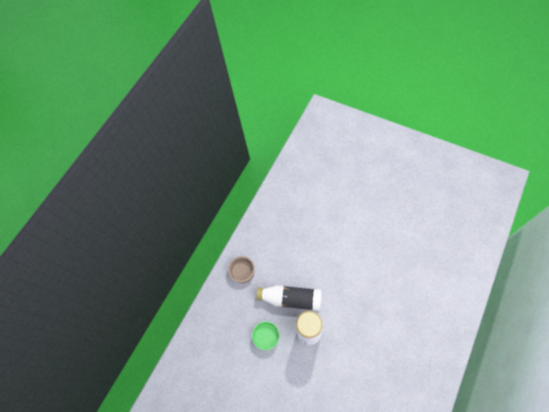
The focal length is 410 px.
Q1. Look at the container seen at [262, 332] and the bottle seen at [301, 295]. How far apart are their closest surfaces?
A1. 3.8 cm

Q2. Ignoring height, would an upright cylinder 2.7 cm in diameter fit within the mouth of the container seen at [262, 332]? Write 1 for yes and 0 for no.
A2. 1

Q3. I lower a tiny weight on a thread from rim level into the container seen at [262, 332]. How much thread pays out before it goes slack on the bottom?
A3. 2.1 cm

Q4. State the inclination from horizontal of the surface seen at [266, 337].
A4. 0°

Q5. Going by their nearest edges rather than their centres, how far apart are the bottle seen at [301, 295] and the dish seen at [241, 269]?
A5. 2.9 cm

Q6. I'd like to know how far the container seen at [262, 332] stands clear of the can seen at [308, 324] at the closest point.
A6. 3.9 cm

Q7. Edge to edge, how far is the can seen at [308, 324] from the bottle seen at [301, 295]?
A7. 2.0 cm

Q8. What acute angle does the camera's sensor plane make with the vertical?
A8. 66°

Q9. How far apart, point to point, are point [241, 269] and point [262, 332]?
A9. 15.6 cm

